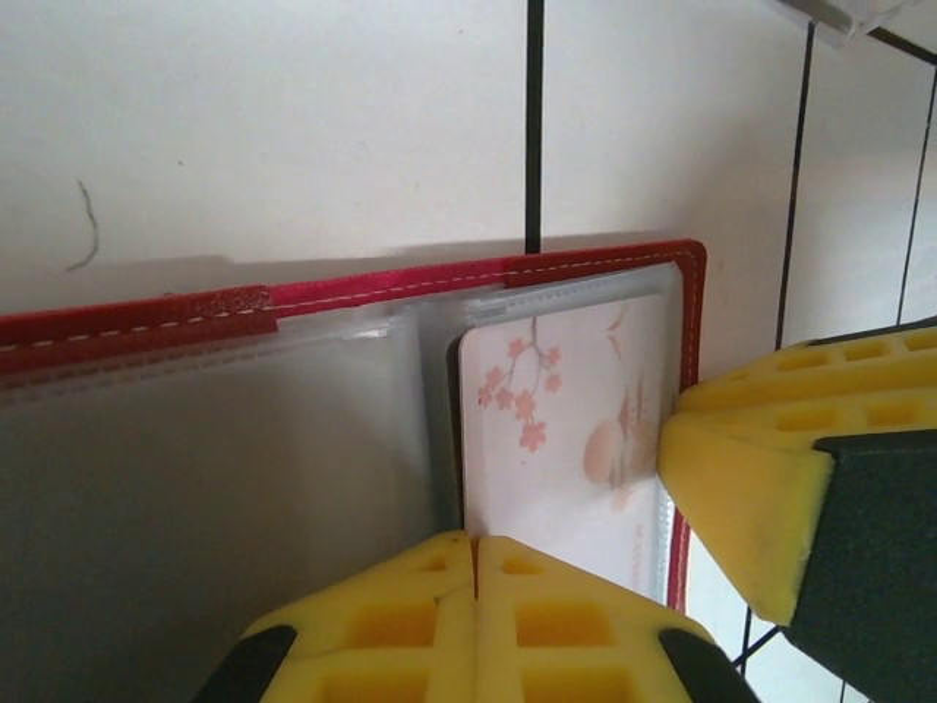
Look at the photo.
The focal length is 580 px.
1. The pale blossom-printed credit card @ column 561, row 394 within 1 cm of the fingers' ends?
No
